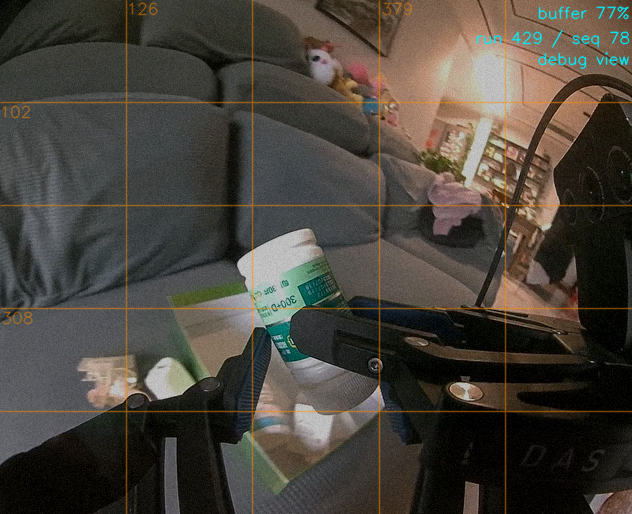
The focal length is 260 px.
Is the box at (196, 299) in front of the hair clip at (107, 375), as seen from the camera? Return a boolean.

false

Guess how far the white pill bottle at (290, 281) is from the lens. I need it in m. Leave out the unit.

0.104

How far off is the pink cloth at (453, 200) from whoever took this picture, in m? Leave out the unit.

1.327

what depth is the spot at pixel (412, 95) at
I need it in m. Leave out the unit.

1.543

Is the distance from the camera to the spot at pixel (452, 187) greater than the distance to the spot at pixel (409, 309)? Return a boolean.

true

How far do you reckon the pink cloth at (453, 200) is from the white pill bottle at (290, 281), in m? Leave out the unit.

1.490

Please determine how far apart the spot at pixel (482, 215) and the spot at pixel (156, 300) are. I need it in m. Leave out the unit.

1.502

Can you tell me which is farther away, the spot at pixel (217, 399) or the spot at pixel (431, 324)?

spot at pixel (431, 324)

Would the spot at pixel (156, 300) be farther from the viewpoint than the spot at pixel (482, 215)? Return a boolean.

false

